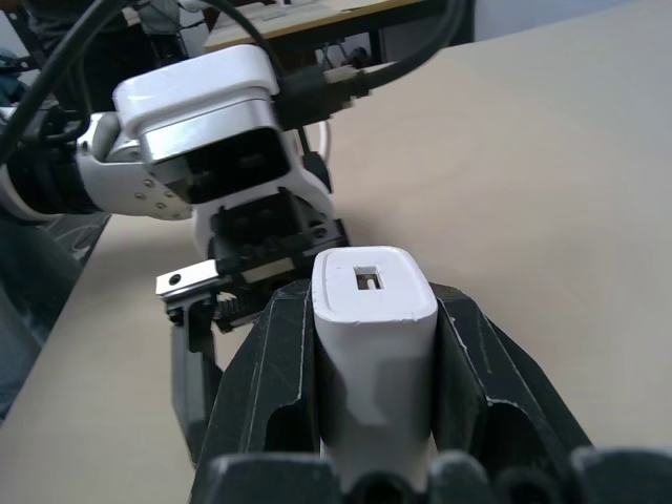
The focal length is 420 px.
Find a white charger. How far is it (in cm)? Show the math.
Pixel: (372, 316)
Edge pixels: (320, 368), (433, 367)
Size in the image = sqrt((433 - 320)^2 + (368 - 367)^2) = 113 px
Actual size: about 2.0 cm
Distance = focal length * actual size / size in the image = 420 * 2.0 / 113 = 7.4 cm
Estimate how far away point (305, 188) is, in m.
0.169
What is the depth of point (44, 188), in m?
0.235
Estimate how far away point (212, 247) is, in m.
0.160
